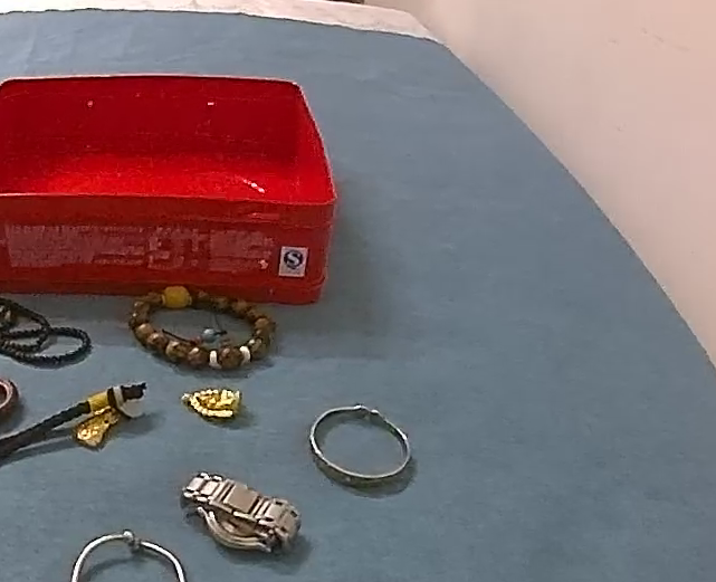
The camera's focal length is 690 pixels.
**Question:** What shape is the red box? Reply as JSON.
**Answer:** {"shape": "rectangular"}

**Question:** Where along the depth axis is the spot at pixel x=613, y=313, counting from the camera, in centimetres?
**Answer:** around 49.3 cm

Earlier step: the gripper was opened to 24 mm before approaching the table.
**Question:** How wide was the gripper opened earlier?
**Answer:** The gripper was opened to 24 mm.

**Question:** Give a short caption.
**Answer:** Jewellery beside an open red box

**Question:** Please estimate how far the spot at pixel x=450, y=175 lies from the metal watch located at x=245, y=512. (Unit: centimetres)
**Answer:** around 43.9 cm

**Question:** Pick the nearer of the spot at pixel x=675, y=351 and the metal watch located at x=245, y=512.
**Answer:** the metal watch located at x=245, y=512

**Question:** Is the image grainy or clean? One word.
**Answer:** Grainy

